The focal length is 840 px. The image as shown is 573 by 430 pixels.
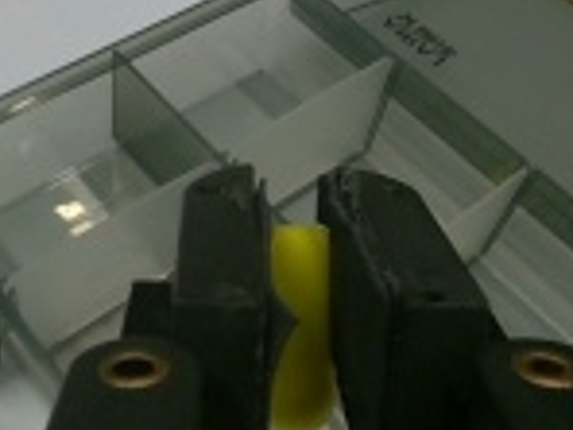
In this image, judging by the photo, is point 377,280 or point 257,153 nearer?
point 377,280

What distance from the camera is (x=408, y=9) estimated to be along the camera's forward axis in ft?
0.99

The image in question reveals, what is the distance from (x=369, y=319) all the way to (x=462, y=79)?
0.22 meters

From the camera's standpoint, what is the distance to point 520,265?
249 millimetres

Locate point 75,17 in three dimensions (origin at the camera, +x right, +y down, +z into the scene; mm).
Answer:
(-74, -69, 289)

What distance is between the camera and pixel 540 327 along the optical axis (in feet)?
0.79

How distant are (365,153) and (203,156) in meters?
0.07

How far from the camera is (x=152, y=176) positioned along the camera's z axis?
0.25m

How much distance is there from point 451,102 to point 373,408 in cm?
16.3

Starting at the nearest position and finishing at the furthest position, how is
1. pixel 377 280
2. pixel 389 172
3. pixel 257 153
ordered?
pixel 377 280
pixel 257 153
pixel 389 172

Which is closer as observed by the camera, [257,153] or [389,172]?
[257,153]

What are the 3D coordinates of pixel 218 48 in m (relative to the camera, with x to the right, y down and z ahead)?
(-0.021, -0.052, 0.259)

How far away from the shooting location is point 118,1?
29.8 cm

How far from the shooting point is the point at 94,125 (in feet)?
0.80

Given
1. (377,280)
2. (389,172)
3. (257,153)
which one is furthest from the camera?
(389,172)

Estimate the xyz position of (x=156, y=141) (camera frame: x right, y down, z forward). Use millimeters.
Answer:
(-36, -21, 233)

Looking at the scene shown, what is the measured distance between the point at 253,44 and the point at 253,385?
0.678 ft

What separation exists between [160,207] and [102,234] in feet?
0.06

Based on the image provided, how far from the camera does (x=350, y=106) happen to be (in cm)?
24.1

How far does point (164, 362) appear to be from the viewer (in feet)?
0.24

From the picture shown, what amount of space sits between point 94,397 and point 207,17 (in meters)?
0.19

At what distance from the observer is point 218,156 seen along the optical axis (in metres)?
0.21
